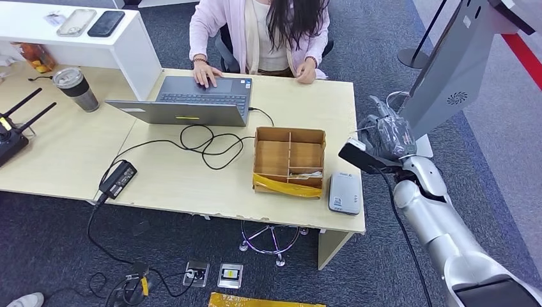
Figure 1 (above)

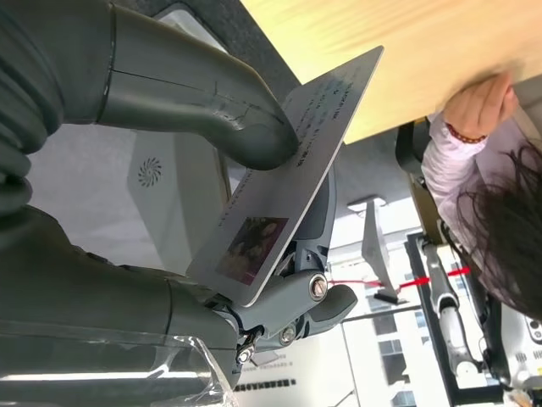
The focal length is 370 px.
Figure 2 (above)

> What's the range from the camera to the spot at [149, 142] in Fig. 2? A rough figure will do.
approximately 43 inches
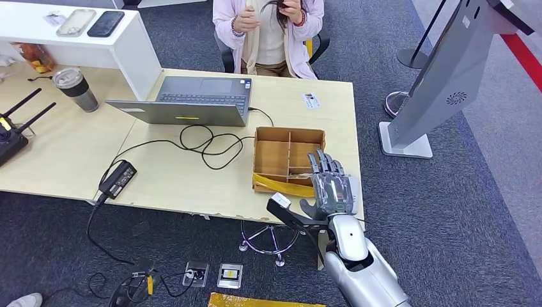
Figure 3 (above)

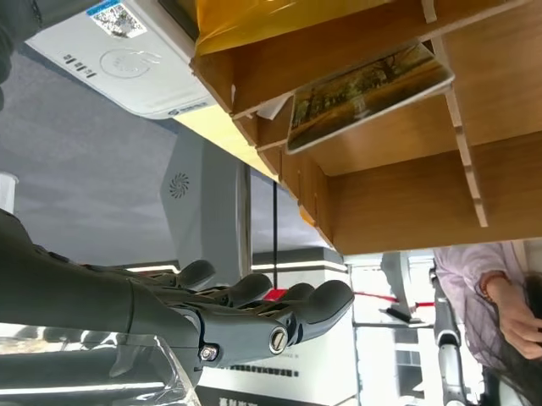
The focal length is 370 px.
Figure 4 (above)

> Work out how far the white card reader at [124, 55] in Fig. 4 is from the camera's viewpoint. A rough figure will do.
approximately 9 inches
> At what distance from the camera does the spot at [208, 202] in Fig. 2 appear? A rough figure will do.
approximately 44 inches
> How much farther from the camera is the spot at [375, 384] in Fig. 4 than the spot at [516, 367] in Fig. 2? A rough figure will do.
145 inches
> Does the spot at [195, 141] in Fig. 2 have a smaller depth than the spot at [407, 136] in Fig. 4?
no
